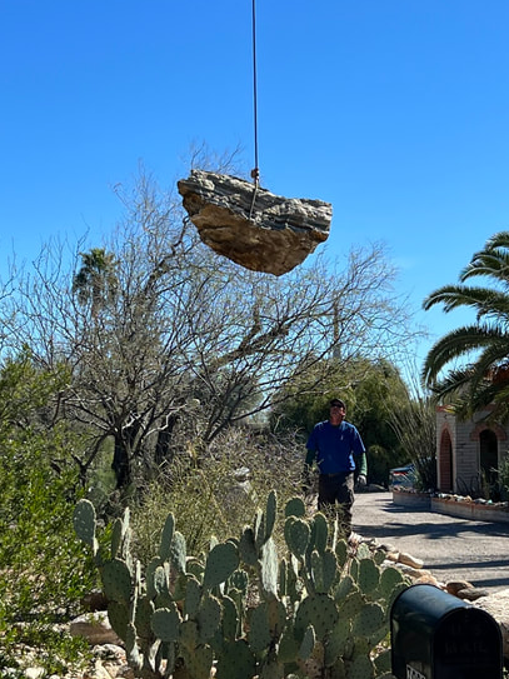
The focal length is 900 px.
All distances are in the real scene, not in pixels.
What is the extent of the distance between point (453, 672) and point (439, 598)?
0.97 ft

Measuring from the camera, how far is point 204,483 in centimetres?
836

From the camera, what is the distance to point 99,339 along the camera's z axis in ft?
34.6

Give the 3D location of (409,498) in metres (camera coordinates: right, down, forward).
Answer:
(4.87, 4.99, 28.29)

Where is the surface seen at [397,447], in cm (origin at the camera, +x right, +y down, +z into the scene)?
(590, 446, 3738)

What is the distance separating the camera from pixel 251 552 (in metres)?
4.15

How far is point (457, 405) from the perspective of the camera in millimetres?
21705

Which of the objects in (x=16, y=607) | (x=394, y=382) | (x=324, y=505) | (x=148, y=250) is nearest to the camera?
(x=16, y=607)

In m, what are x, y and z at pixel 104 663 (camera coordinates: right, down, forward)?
(-0.98, 2.11, 5.77)

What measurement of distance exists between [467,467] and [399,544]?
14.2 m

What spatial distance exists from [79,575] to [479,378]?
55.4 feet

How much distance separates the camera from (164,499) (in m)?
8.55

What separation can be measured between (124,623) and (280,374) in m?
7.82

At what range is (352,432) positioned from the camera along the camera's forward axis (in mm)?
9822

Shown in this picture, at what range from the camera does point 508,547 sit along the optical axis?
47.4ft

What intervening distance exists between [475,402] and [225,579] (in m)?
16.7

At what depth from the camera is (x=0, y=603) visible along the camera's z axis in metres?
3.73

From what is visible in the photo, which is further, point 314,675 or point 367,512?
point 367,512

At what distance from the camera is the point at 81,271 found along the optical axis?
12920 mm

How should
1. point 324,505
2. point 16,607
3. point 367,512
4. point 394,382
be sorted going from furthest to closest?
point 394,382 > point 367,512 > point 324,505 > point 16,607

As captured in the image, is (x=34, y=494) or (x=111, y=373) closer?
(x=34, y=494)

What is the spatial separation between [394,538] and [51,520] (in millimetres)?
12053
